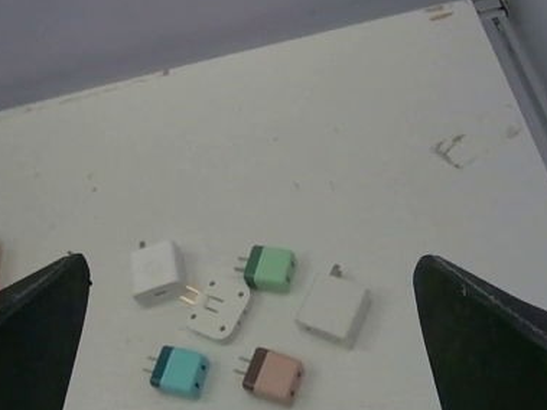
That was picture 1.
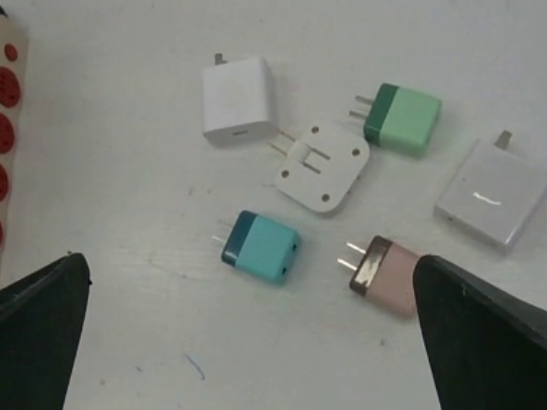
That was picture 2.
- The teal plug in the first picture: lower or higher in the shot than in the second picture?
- Lower.
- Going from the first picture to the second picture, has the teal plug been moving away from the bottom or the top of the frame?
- The bottom.
